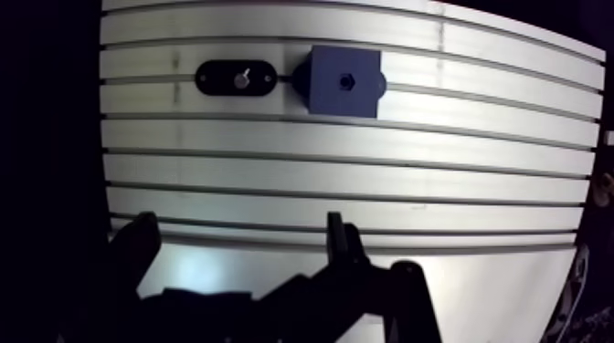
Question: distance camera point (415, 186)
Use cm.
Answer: 46.4 centimeters.

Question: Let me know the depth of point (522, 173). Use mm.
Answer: 461 millimeters.

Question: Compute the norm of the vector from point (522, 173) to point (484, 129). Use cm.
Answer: 10.3 centimeters.

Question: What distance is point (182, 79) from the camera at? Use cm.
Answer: 43.0 centimeters.

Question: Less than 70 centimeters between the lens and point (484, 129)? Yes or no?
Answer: Yes.

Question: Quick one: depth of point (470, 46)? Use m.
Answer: 0.409 meters.

